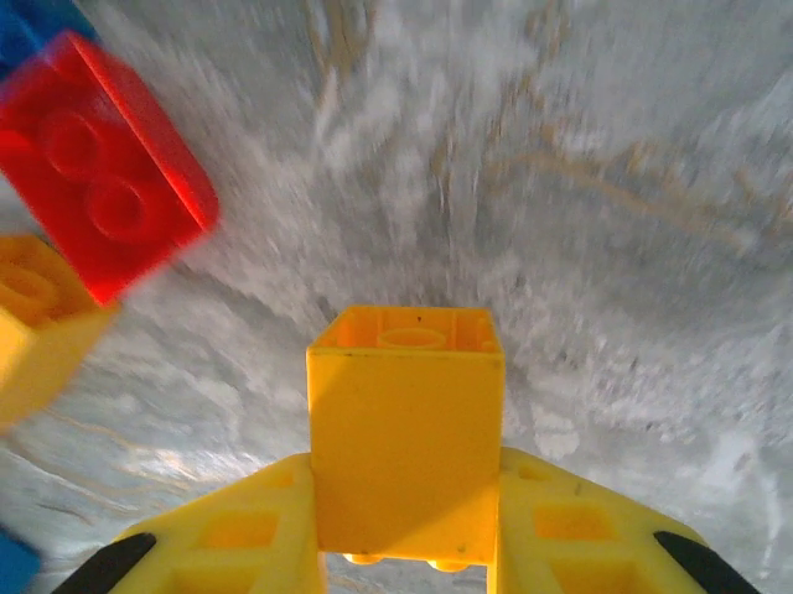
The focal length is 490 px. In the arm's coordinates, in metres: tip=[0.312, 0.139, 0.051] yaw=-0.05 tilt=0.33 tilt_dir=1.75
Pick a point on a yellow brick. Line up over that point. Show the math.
Yellow brick: at (407, 427)
Spot straight below the gripper: (403, 480)
Gap right in the image ≈ 0.002 m
Gap up in the image ≈ 0.017 m
Image right, in the arm's axes = (cos(yaw), sin(yaw)) = (cos(-0.05), sin(-0.05)) = (0.999, -0.050)
Image up, in the arm's axes = (-sin(yaw), cos(yaw)) = (0.050, 0.999)
Move = gap right * image right + gap up * image up = 0.002 * (0.999, -0.050) + 0.017 * (0.050, 0.999) = (0.003, 0.017) m
Target = tip + move = (0.312, 0.139) + (0.003, 0.017) = (0.315, 0.156) m
Length of the move = sqrt(0.003^2 + 0.017^2) = 0.017 m
Lined up before the move (within 0.02 m)? 0.017 < 0.02, so yes
